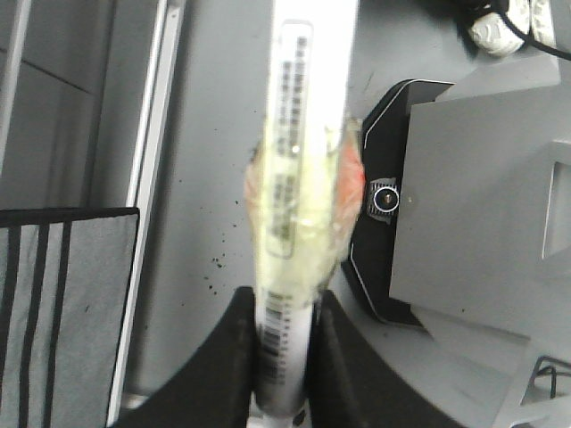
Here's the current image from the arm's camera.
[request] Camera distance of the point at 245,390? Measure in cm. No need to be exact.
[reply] 7 cm
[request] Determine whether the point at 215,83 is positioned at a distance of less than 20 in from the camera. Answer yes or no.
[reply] no
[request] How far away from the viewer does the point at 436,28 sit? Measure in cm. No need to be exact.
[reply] 101 cm
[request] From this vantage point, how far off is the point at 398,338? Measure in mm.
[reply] 1005 mm
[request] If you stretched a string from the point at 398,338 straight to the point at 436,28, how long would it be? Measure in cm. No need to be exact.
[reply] 71 cm
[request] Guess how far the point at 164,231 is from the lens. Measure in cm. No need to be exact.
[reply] 103 cm
